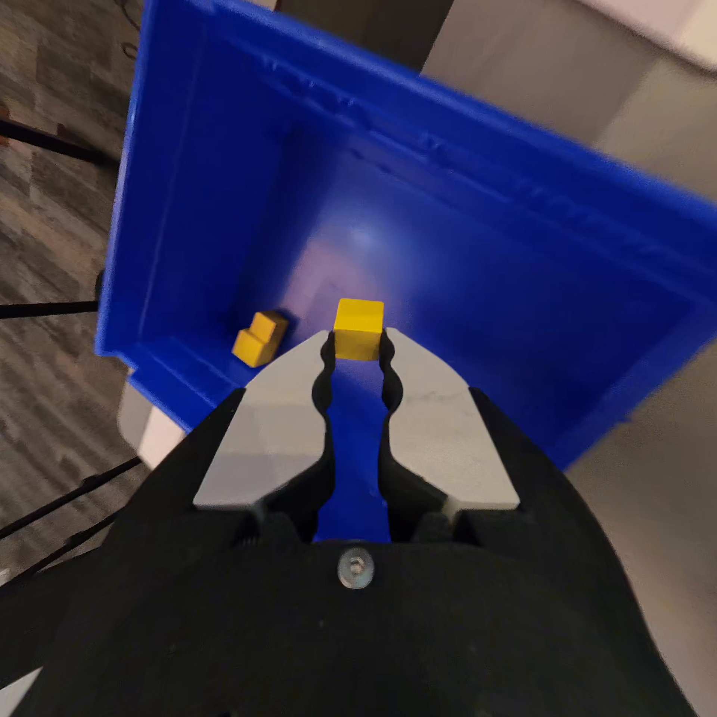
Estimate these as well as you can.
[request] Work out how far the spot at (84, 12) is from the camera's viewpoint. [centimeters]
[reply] 124.1 cm
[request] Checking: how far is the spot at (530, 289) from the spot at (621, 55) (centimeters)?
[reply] 12.2 cm
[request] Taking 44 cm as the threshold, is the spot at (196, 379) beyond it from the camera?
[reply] No
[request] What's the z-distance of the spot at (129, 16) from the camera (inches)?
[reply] 45.8 in
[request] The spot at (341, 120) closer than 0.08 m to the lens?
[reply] No
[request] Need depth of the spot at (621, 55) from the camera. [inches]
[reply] 6.2 in
